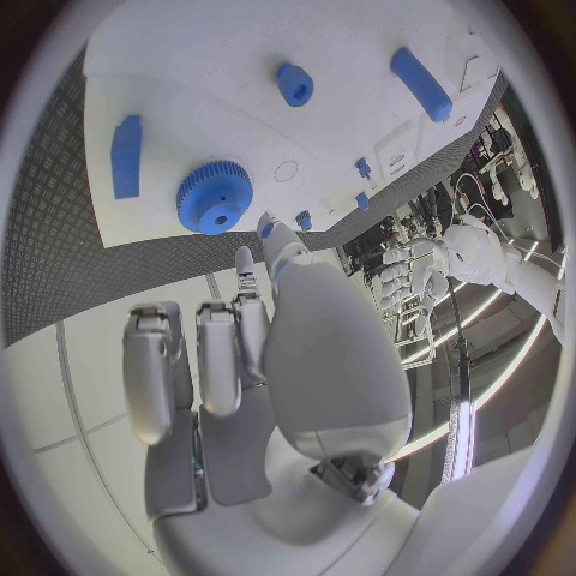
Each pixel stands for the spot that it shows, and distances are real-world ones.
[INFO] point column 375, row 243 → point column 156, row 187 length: 2018 millimetres
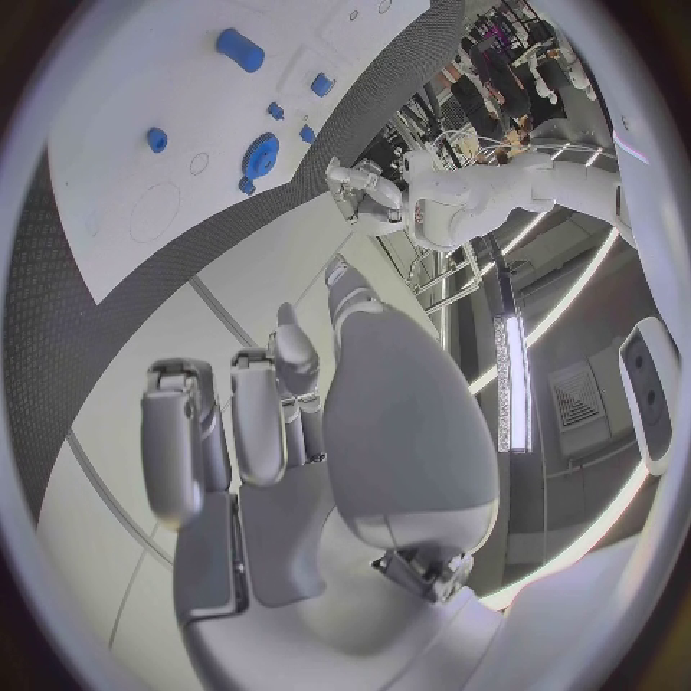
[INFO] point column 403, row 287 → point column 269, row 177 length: 1214 millimetres
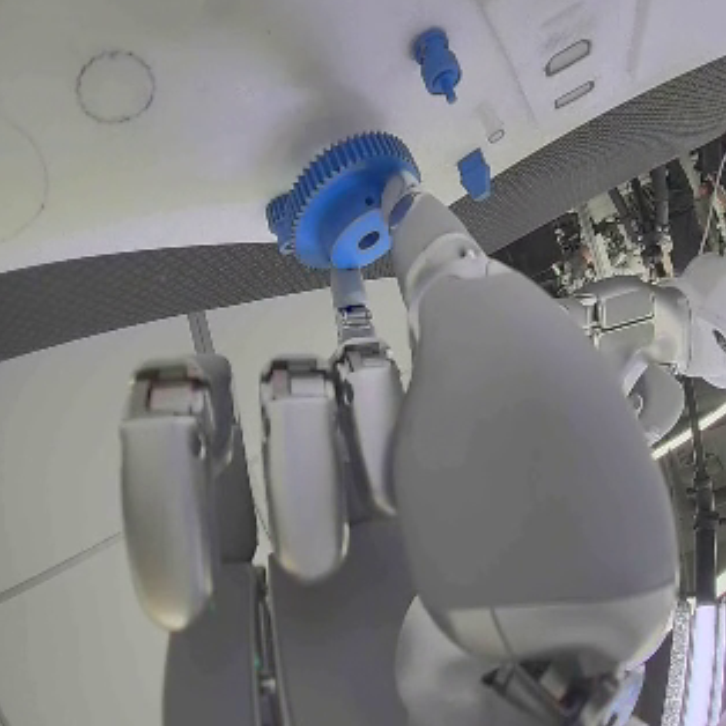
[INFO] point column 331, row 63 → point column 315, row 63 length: 6 millimetres
